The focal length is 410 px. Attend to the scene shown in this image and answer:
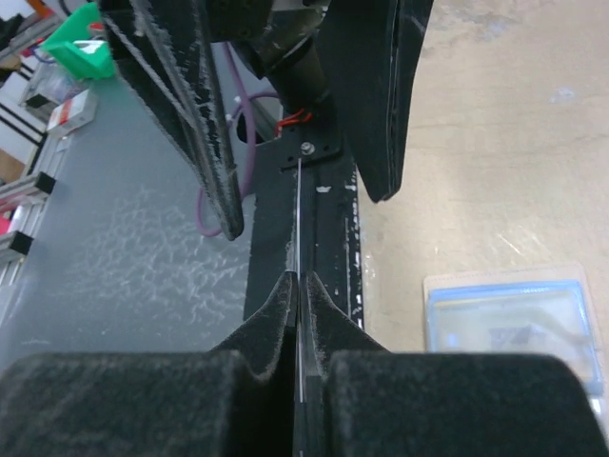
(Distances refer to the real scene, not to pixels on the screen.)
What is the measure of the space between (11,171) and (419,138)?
11.069 ft

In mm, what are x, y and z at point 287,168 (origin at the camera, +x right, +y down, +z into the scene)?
(-17, -62, 432)

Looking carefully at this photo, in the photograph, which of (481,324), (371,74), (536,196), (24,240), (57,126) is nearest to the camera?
(371,74)

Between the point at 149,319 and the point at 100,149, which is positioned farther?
the point at 100,149

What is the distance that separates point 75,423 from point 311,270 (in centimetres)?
33.5

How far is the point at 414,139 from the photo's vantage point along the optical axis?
384 mm

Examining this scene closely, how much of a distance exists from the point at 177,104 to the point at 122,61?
0.037m

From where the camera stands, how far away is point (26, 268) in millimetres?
600

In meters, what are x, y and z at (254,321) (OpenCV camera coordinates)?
(-0.012, 0.022, 0.097)

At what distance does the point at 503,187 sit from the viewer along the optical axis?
323 millimetres

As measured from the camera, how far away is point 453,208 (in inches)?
13.15

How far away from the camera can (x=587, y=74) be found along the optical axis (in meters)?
0.334

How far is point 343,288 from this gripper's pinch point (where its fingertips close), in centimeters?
20.0

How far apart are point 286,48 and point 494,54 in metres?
0.194

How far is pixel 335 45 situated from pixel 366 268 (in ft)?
0.726

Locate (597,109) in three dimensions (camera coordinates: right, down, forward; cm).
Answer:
(22.5, -9.1, 31.7)

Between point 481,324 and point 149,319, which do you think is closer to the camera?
point 481,324

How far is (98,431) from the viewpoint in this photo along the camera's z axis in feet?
0.099

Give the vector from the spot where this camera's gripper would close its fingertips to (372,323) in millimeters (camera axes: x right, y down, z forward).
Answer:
(55, 56, 171)

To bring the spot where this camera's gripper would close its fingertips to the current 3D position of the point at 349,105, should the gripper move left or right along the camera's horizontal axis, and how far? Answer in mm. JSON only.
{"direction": "right", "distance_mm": 19}

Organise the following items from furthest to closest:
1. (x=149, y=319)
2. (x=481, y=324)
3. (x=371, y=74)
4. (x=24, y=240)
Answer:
(x=24, y=240), (x=149, y=319), (x=481, y=324), (x=371, y=74)

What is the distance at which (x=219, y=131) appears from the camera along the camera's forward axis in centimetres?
11.6

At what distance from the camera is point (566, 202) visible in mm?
295

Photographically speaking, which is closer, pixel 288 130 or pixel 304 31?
pixel 304 31

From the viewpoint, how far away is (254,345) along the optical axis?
0.264 ft

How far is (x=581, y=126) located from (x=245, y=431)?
1.201ft

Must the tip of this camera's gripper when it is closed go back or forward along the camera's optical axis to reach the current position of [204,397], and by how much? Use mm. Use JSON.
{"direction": "back", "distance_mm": 118}
